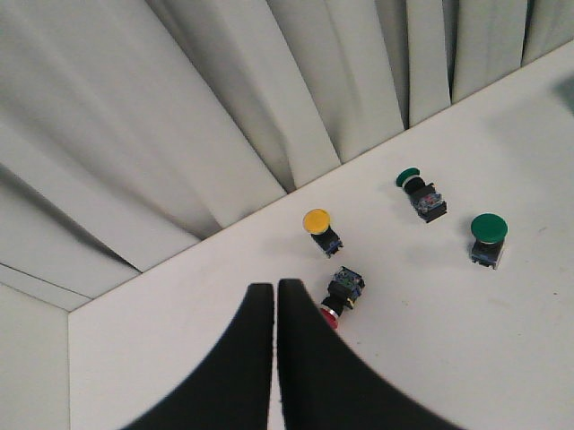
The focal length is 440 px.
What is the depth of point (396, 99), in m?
0.680
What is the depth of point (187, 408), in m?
0.061
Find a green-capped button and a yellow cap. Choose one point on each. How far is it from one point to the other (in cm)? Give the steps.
Green-capped button: at (489, 227), depth ≈ 51.5 cm
Yellow cap: at (316, 221), depth ≈ 60.5 cm
Difference in the image plane ≈ 19.5 cm
Depth difference = 60.5 − 51.5 = 9.0 cm
Total distance = √(difference in the image plane² + depth difference²) = √(19.5² + 9.0²) = 21.5 cm
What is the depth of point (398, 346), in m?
0.551
